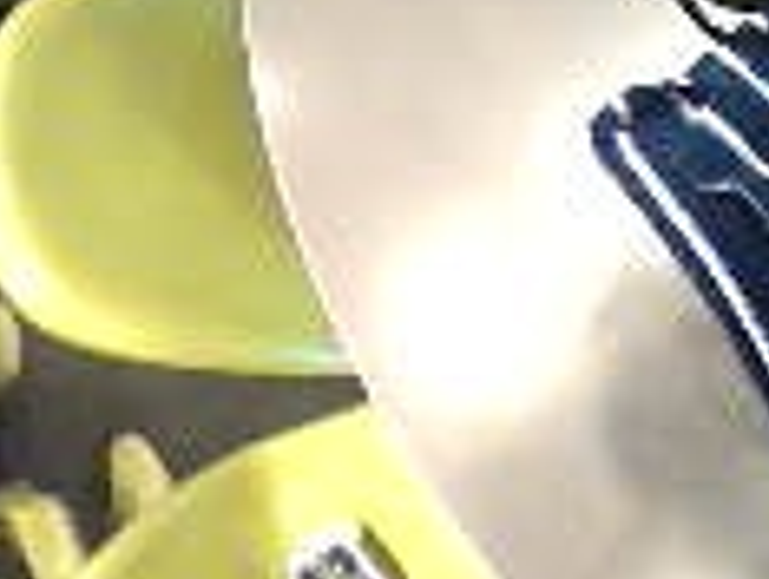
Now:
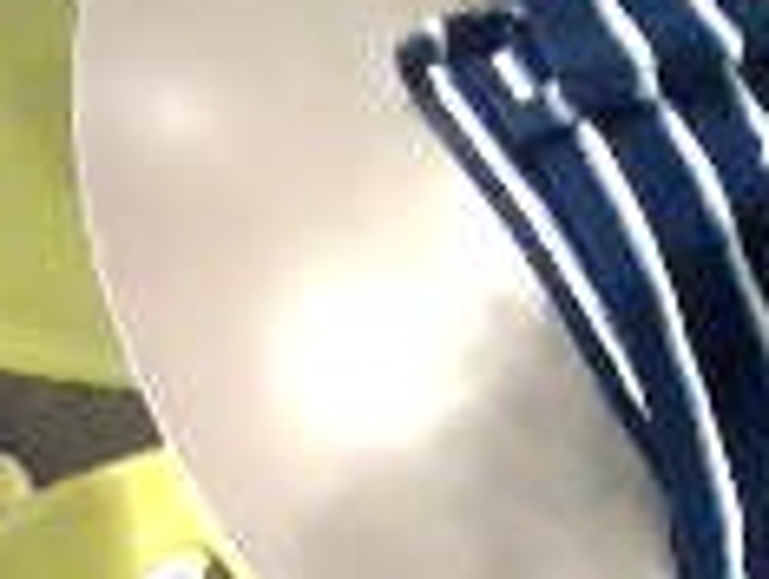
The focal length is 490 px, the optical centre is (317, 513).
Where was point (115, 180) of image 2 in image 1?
[309, 198]
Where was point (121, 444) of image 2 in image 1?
[249, 419]
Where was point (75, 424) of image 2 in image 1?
[202, 403]
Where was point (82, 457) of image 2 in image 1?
[211, 434]
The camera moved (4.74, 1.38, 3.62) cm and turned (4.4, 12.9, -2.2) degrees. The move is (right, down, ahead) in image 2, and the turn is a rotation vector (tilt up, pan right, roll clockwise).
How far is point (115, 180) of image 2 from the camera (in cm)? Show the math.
In image 1: (309, 198)
Lens distortion: too large to triangulate
Depth by eye ~ 19.8 cm
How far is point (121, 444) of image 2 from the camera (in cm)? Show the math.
In image 1: (249, 419)
Lens distortion: too large to triangulate
Depth by eye ~ 130.9 cm
